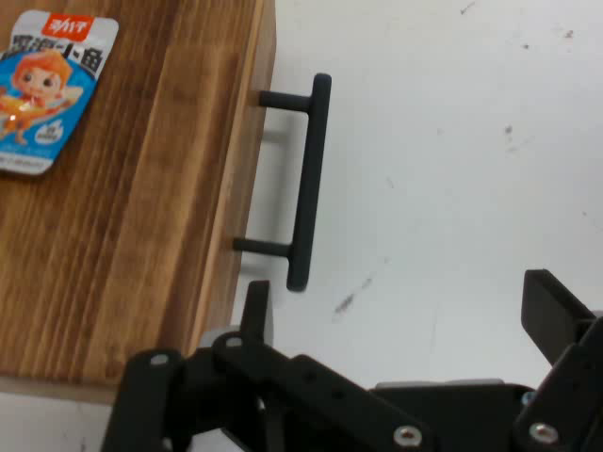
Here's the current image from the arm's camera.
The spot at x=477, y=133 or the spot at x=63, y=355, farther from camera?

spot at x=477, y=133

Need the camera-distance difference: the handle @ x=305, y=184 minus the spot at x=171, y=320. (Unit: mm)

112

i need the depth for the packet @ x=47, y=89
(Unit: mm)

348

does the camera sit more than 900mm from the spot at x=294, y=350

no

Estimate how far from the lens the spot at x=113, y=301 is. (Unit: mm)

308

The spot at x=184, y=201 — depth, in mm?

330

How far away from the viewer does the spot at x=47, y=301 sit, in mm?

308

